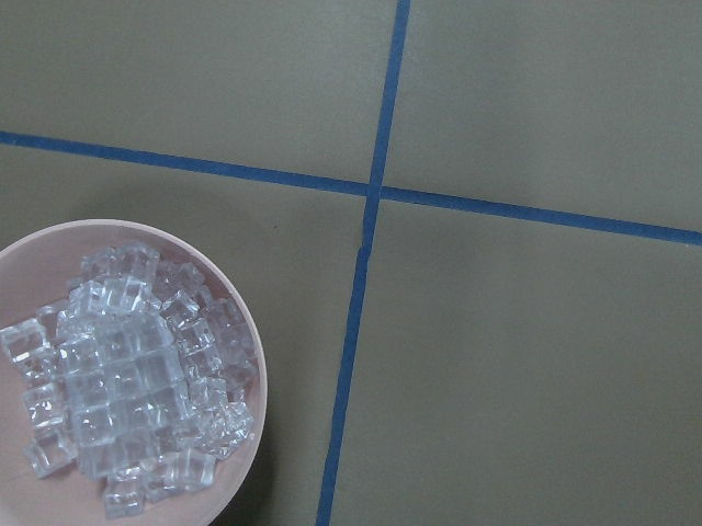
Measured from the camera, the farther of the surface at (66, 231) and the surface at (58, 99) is the surface at (58, 99).
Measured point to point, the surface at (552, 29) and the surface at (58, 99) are 39.8 centimeters apart.
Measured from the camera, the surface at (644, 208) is 39.1 centimeters away.
